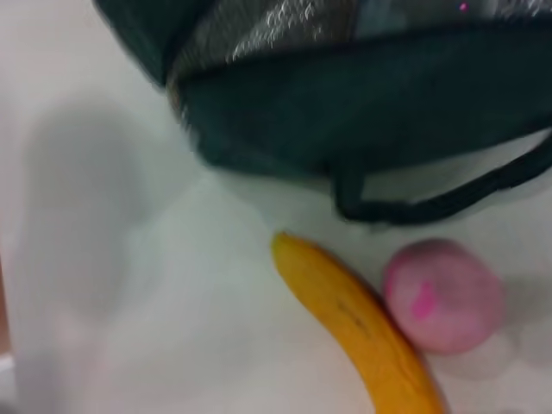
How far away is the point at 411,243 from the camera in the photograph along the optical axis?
12.24 inches

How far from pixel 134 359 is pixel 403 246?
183 millimetres

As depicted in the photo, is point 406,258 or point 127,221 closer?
point 406,258

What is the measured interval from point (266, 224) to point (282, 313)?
0.197 feet

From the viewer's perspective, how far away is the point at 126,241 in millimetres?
358

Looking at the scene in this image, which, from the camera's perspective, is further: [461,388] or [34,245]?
[34,245]

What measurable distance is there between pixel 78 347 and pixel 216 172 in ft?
0.474

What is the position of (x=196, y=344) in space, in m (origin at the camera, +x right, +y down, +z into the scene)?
(-0.053, 0.084, 0.324)

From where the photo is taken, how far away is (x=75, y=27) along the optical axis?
17.46 inches

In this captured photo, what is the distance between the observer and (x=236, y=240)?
1.134 ft

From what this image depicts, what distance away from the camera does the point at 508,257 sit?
1.036 feet

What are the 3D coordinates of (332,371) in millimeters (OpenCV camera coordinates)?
(30, 95, 307)

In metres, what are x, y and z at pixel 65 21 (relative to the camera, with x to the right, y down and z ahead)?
(-0.184, -0.160, 0.448)

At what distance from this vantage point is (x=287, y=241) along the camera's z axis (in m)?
0.325

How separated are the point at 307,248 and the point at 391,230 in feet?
0.187

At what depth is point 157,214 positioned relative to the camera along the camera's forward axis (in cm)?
36.2

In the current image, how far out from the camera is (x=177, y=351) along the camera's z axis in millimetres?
324

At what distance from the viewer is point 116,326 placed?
13.25 inches

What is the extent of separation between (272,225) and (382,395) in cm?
12.6

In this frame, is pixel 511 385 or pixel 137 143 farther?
pixel 137 143

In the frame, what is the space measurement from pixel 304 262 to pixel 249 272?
0.043 meters
